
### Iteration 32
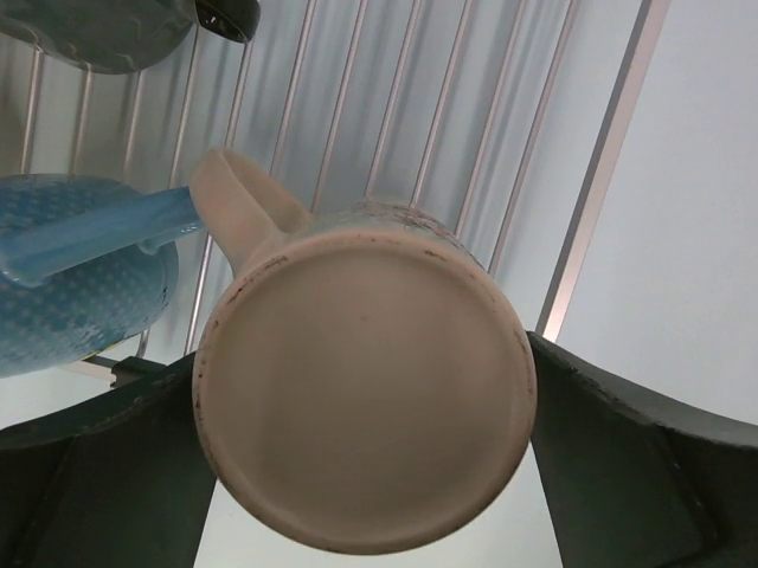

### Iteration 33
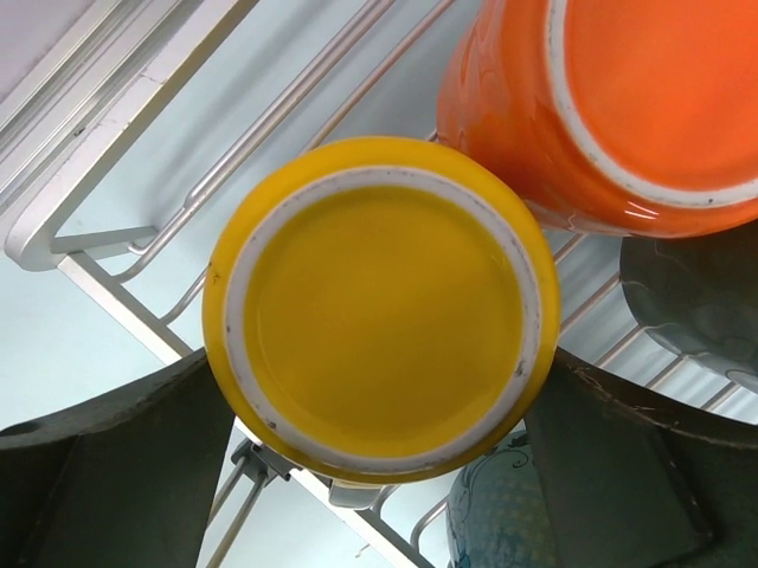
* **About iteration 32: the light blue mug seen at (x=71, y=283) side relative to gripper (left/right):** left
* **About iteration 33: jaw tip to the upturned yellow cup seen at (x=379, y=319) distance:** 5cm
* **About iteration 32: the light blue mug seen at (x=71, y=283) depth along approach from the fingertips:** 2cm
